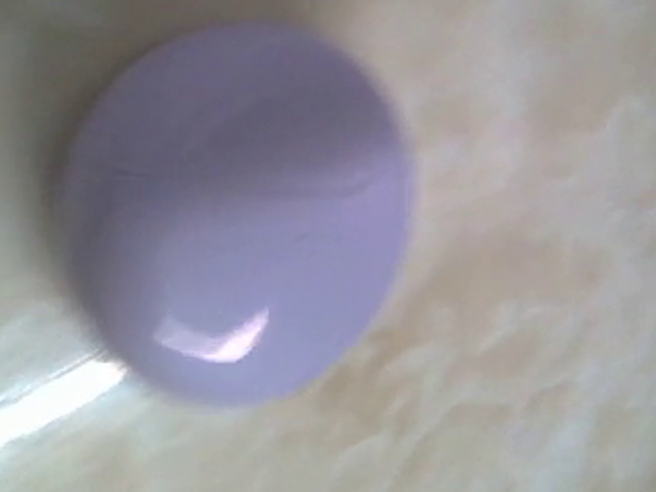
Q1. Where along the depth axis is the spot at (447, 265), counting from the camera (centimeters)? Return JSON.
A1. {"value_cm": 15.6}

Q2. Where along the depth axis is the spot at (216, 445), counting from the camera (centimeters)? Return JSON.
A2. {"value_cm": 13.2}

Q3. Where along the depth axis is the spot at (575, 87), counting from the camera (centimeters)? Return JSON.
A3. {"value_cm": 16.6}

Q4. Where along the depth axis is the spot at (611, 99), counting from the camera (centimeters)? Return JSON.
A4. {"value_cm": 17.7}

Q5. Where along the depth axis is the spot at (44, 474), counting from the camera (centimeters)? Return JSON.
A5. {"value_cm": 11.2}

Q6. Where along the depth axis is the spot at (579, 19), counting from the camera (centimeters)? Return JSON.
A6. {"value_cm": 16.0}

